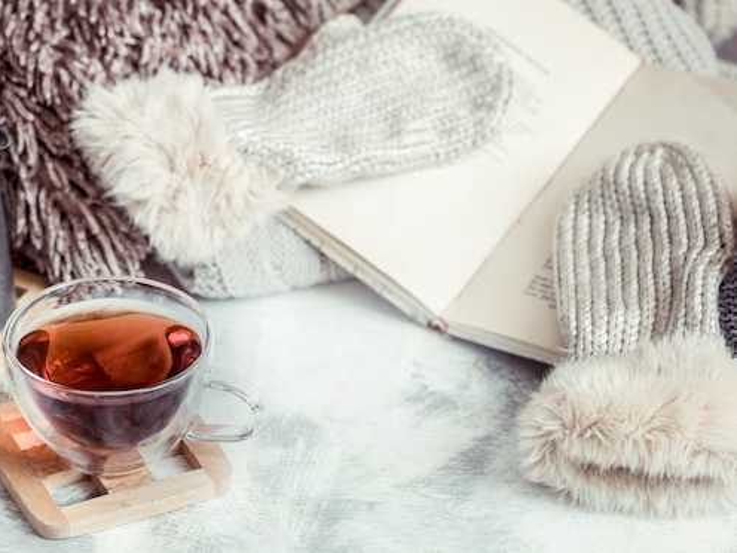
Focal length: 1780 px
Give the depth of the glass tea cup at pixel (130, 369) relative to the camera. Use centimetres. A rough figure will do.
Answer: Around 81 cm.
Estimate depth: the point at (369, 434). Use centimetres. A rough figure will do.
Answer: Around 86 cm.
Would the wooden coaster at pixel (106, 494) be farther from the viewpoint than the point at (675, 122)?
Answer: No.
distance camera the point at (211, 34)
Use centimetres. A rough figure will do.
Answer: Around 97 cm.
Say how far the point at (369, 434) is from the wooden coaster at pixel (106, 494). Use centimetres. A rough figure will do.
Answer: Around 14 cm.
Could you estimate how far the point at (563, 189) is from the camera, in centimetres? A rough figure will do.
Answer: Around 97 cm.
